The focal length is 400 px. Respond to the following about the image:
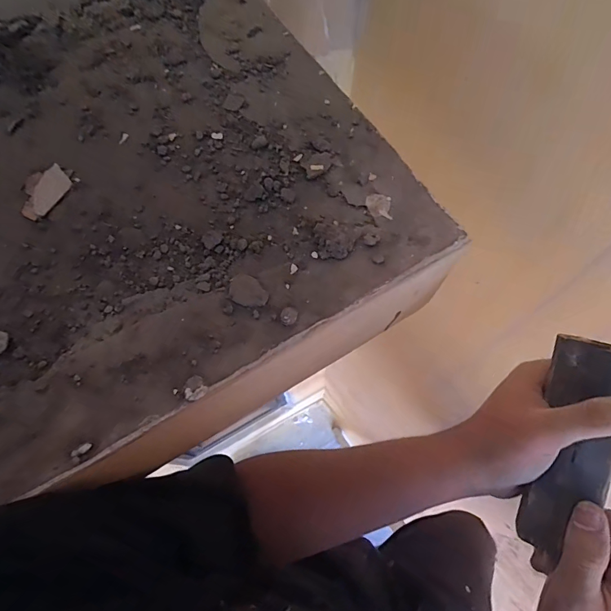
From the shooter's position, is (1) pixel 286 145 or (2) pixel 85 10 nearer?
(1) pixel 286 145

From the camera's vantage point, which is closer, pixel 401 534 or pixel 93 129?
pixel 93 129

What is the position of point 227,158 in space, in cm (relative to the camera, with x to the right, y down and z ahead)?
(-5.3, -10.0, 27.5)

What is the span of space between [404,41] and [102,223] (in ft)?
1.13

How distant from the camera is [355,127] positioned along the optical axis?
0.922 feet

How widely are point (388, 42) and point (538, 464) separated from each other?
1.372 ft

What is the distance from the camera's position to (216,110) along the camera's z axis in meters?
0.29

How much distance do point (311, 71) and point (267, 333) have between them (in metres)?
0.21

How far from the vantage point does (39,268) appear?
0.24 metres

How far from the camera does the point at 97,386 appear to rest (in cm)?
21.2

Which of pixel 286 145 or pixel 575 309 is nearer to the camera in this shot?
pixel 286 145

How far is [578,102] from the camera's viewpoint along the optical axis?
0.953 feet

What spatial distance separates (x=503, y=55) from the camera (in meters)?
0.32

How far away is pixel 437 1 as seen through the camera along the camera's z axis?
1.130 ft

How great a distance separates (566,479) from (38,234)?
359 millimetres

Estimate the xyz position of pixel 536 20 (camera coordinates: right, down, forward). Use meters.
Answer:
(0.164, -0.202, 0.287)

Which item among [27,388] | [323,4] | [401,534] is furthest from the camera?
[401,534]

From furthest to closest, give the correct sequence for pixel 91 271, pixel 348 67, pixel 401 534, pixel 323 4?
pixel 401 534
pixel 348 67
pixel 323 4
pixel 91 271

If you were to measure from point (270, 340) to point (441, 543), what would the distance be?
683mm

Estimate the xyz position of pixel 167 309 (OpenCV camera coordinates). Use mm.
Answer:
(-79, 2, 231)

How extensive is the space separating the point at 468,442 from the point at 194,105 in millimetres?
307

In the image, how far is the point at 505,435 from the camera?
0.25 m

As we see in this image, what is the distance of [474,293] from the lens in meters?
0.52
